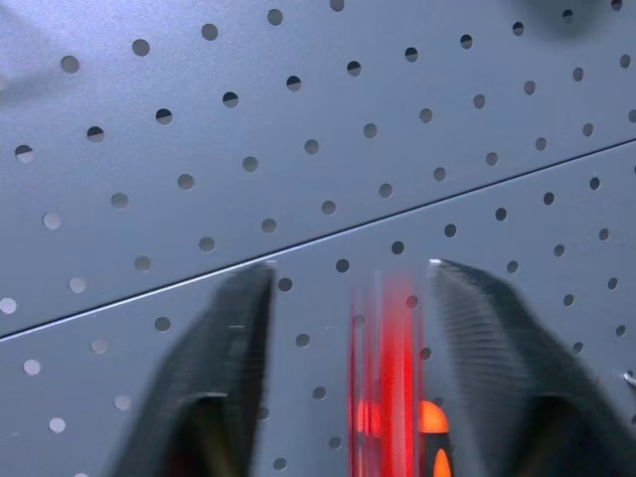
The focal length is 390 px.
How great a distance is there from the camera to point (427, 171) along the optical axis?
0.179 m

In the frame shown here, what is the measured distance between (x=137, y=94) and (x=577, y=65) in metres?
0.200

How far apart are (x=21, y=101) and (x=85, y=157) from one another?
3.1 cm

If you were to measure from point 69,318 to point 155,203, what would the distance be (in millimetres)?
62

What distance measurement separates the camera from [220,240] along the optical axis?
6.64 inches

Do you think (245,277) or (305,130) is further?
(305,130)

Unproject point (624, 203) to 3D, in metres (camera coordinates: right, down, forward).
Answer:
(0.155, -0.019, 0.196)

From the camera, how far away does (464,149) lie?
0.591 feet

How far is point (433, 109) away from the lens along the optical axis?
0.176 metres

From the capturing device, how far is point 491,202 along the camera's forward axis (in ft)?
0.608

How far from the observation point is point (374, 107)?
0.564 feet

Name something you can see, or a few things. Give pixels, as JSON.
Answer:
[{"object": "blurred red-handled screwdriver", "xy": [397, 378]}]

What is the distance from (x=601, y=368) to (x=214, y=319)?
22.3 centimetres

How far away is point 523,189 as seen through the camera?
7.36 inches

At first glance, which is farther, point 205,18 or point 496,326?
point 205,18

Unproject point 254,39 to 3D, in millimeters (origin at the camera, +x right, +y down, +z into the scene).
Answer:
(-26, -83, 161)

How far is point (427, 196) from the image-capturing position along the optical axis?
0.180 metres
